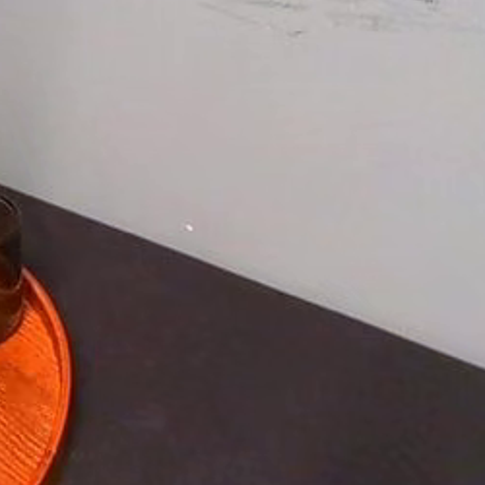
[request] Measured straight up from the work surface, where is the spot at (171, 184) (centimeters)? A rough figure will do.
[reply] 4 cm.
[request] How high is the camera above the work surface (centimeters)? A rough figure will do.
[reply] 25 cm.
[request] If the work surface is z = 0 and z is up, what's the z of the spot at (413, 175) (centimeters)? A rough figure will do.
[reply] 9 cm.
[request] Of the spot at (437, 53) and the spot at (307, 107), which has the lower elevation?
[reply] The spot at (307, 107).
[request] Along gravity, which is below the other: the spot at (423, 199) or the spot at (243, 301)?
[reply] The spot at (243, 301).
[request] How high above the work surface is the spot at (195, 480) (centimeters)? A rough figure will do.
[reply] 0 cm.
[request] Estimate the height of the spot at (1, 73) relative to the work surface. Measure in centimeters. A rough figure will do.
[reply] 8 cm.
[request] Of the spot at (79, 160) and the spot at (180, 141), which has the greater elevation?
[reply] The spot at (180, 141).
